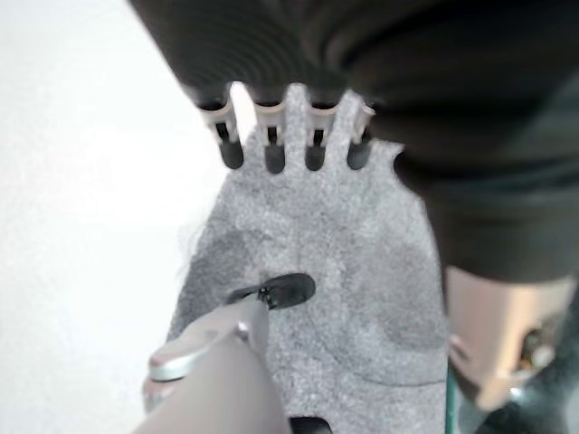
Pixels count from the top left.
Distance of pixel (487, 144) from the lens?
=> about 2.1 inches
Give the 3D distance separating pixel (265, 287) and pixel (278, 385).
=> about 8.4 inches
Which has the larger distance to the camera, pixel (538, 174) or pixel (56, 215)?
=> pixel (56, 215)
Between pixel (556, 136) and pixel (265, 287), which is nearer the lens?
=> pixel (556, 136)
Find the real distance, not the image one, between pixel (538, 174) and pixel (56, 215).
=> about 31.3 inches
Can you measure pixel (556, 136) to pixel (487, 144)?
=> about 0.5 inches
